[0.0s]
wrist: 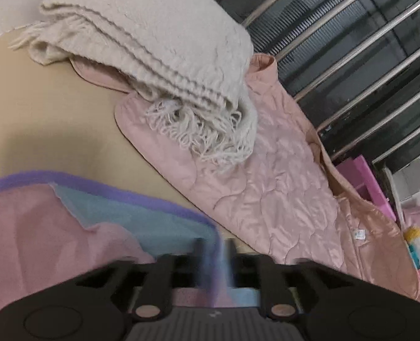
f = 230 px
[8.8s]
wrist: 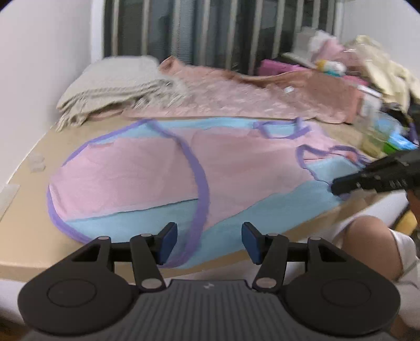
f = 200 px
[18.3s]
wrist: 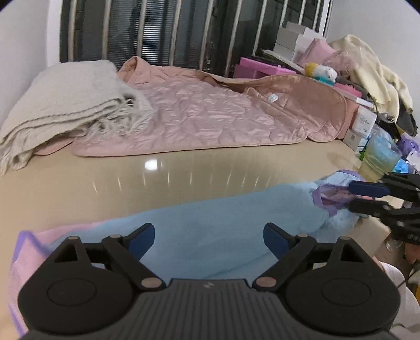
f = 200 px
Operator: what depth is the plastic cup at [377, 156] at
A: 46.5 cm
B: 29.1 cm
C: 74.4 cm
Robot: B
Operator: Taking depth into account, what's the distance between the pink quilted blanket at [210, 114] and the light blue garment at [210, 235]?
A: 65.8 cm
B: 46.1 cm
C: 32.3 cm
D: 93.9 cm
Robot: C
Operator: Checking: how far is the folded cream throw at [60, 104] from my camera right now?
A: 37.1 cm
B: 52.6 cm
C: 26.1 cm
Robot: C
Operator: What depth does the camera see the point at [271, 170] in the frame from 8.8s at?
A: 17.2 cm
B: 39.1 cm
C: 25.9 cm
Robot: C
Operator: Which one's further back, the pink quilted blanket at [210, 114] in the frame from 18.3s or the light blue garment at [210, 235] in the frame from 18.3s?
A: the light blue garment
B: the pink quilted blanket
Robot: B
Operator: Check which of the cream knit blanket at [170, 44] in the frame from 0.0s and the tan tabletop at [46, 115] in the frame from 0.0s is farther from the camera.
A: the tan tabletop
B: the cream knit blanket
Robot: B
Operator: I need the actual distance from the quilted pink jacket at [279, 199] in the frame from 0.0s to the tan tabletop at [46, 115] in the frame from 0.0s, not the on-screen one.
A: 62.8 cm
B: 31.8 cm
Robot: B
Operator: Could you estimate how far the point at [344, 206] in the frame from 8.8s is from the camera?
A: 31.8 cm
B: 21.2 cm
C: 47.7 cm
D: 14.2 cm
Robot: B
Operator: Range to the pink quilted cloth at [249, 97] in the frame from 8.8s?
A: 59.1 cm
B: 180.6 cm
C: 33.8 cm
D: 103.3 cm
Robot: A
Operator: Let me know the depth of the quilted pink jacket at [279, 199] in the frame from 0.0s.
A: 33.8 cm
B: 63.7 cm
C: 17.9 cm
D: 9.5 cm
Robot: A
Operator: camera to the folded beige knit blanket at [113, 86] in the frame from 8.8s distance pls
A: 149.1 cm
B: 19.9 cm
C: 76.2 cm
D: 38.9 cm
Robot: D
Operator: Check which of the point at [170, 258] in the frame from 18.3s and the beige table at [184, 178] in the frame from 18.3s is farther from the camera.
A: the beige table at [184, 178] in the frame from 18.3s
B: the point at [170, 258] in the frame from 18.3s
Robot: A
